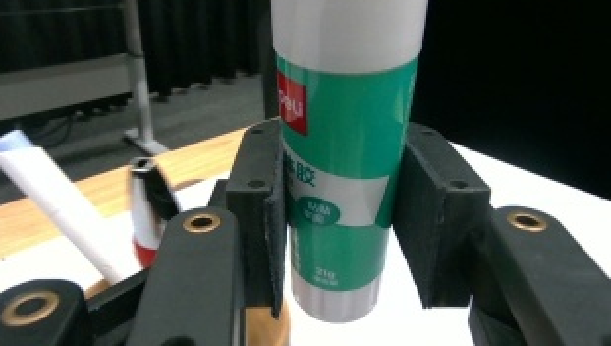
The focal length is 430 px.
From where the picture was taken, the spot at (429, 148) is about 3.0 inches away.
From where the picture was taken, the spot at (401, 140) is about 2.9 inches away.
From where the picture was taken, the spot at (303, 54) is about 2.4 inches away.
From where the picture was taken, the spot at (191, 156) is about 17.3 inches away.
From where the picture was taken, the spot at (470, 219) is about 2.5 inches away.
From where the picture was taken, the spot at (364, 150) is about 2.7 inches away.
